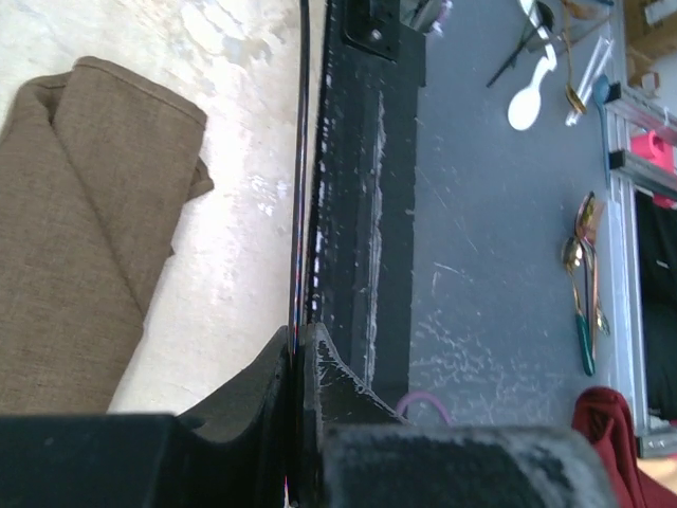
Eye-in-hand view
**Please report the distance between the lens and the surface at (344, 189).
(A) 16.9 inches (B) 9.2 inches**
A

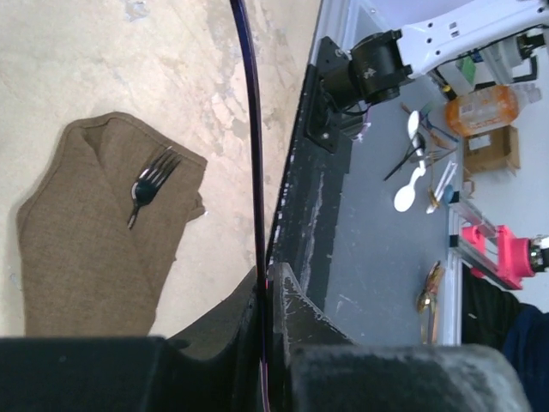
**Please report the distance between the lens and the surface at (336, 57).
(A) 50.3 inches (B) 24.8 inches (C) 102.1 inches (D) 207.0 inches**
B

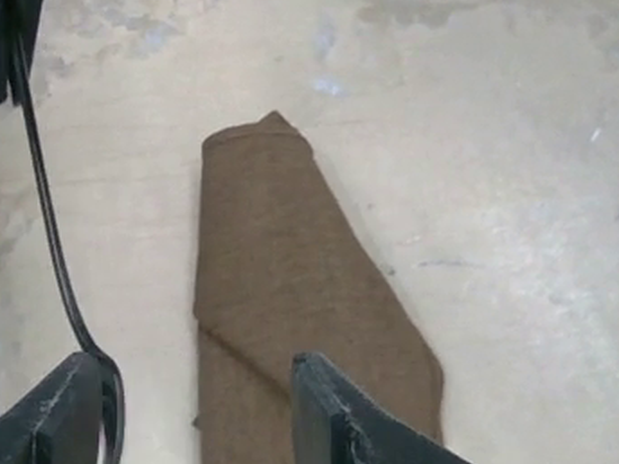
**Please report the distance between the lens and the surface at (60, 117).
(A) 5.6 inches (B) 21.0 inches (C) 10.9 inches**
B

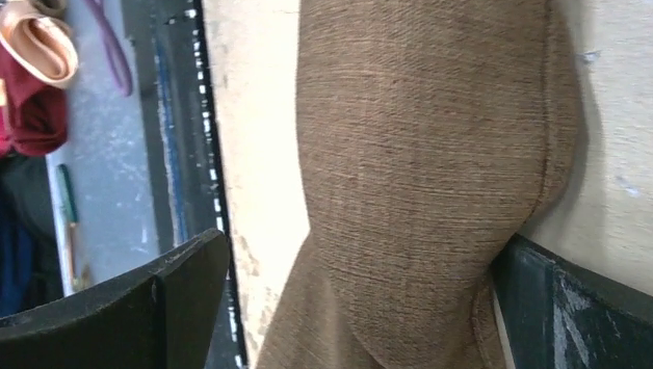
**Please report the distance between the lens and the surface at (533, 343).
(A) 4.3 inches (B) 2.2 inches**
A

